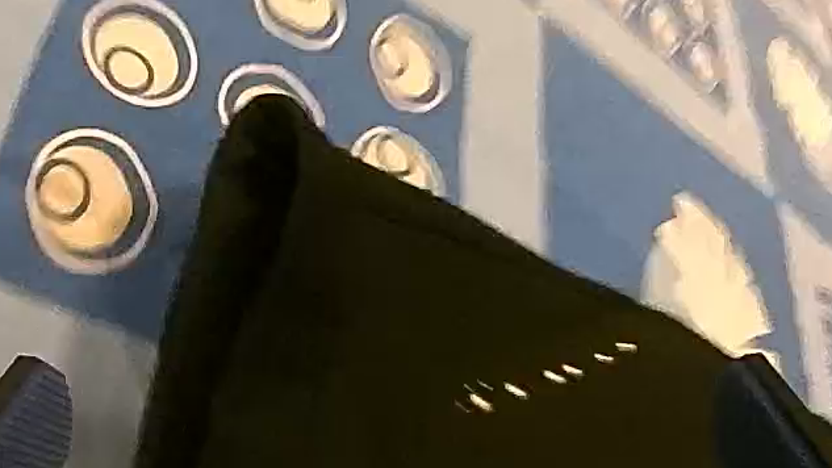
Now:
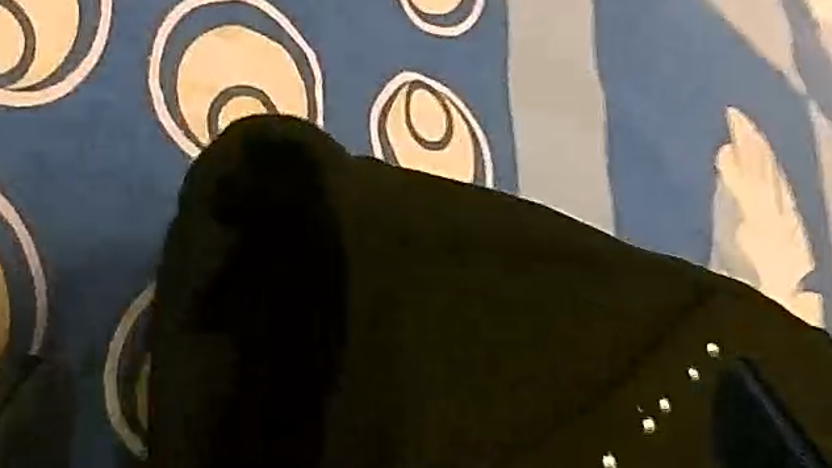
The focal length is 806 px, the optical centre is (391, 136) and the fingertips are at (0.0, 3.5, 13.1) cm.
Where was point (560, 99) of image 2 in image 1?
[504, 163]
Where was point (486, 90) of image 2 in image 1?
[442, 148]
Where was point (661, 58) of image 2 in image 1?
[608, 148]
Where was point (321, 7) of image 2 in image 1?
[325, 82]
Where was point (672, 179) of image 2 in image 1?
[608, 235]
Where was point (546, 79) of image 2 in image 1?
[492, 148]
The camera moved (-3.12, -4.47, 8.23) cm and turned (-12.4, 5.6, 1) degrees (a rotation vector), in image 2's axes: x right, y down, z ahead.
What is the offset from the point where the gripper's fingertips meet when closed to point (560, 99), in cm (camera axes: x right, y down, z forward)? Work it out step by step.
In image 1: (504, 163)
Lens distortion: small
With the camera's turn undone = (504, 163) rotated by (12.4, -5.6, -1) degrees = (424, -14)
Parallax in x = 424 - 560 = -136 px
Pixels from centre = 424 - 391 = 33 px
Depth = (focal length * move right - pixels from centre * move ahead) / parallax = (806 * (-3.12) - 33 * 8.23) / (-136) = (-2514.72 - 271.59) / (-136) = -2786.31 / (-136) = 20.5 cm
Right of the camera = (x - centre x) * depth / focal length = (560 - 391) * 20.5 / 806 = 4.3 cm
Down from the camera = (y - centre y) * depth / focal length = (99 - 136) * 20.5 / 806 = -0.9 cm
From the fingertips = (right, down, depth) - fingertips = (4.3, -0.9, 20.5) - (0.0, 3.5, 13.1) = (4.3, -4.4, 7.4) cm
Would the fingertips close on that exact spot? no
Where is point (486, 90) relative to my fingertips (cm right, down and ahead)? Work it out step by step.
In image 1: (442, 148)
Lens distortion: small
With the camera's turn undone = (442, 148) rotated by (12.4, -5.6, -1) degrees = (362, -29)
Parallax in x = 362 - 486 = -124 px
Pixels from centre = 362 - 391 = -29 px
Depth = (focal length * move right - pixels from centre * move ahead) / parallax = (806 * (-3.12) - (-29) * 8.23) / (-124) = (-2514.72 - (-238.67)) / (-124) = -2276.05 / (-124) = 18.4 cm
Right of the camera = (x - centre x) * depth / focal length = (486 - 391) * 18.4 / 806 = 2.2 cm
Down from the camera = (y - centre y) * depth / focal length = (90 - 136) * 18.4 / 806 = -1.1 cm
From the fingertips = (right, down, depth) - fingertips = (2.2, -1.1, 18.4) - (0.0, 3.5, 13.1) = (2.2, -4.6, 5.3) cm
Would the fingertips close on that exact spot? no
